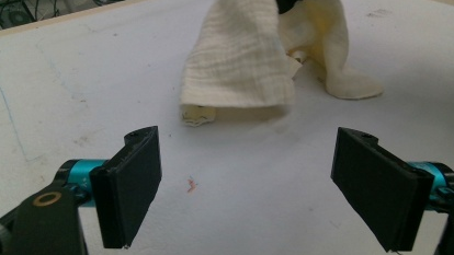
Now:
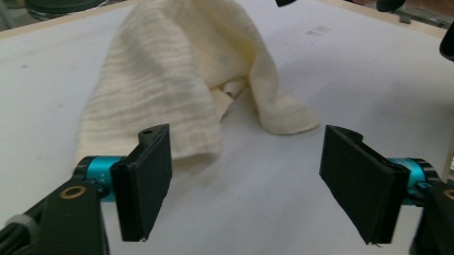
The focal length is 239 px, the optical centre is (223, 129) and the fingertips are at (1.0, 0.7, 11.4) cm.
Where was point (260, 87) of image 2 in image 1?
[332, 53]
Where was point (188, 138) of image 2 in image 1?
[272, 90]
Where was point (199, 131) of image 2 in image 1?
[281, 85]
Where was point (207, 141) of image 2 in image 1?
[287, 95]
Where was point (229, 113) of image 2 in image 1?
[296, 78]
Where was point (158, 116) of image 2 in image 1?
[249, 68]
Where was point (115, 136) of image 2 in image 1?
[211, 83]
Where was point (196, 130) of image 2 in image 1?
[279, 84]
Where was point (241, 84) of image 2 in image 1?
[305, 54]
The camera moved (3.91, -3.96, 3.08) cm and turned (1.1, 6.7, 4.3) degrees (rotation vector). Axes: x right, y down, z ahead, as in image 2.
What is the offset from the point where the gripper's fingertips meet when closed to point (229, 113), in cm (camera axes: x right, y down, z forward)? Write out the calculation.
In image 1: (296, 78)
Lens distortion: small
Corrected for the turn = (296, 78) rotated by (-1.1, -6.7, -4.3) degrees = (262, 80)
Parallax in x = 262 − 229 = 33 px
Pixels from centre = 262 − 223 = 39 px
Depth = (focal length × move right − pixels from centre × move ahead) ÷ parallax = (239 × 3.91 − 39 × 3.08) ÷ 33 = (934.49 − 120.12) ÷ 33 = 814.37 ÷ 33 = 24.7 cm
Right of the camera = (x − centre x) × depth ÷ focal length = (229 − 223) × 24.7 ÷ 239 = 0.6 cm
Down from the camera = (y − centre y) × depth ÷ focal length = (113 − 129) × 24.7 ÷ 239 = -1.7 cm
From the fingertips = (right, down, depth) − fingertips = (0.6, -1.7, 24.7) − (1.0, 0.7, 11.4) = (-0.4, -2.4, 13.3) cm
Is that point where the fingertips would close? no
